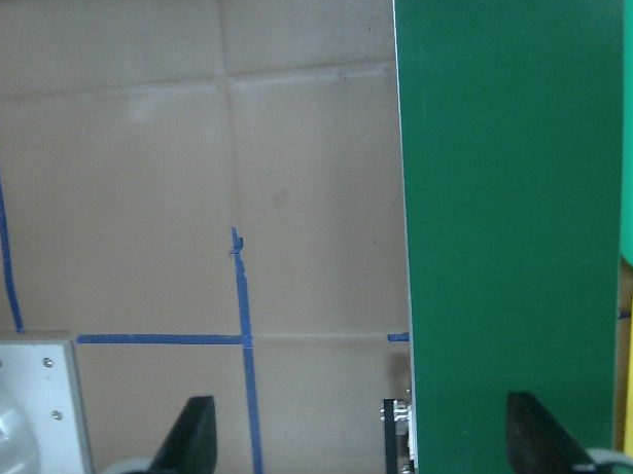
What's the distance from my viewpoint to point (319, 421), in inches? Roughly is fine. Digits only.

19

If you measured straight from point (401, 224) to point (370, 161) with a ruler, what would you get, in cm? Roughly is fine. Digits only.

6

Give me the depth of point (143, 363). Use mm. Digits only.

498

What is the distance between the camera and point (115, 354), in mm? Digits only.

501

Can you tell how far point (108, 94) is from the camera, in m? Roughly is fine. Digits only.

0.45

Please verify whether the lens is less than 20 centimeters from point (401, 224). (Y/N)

N

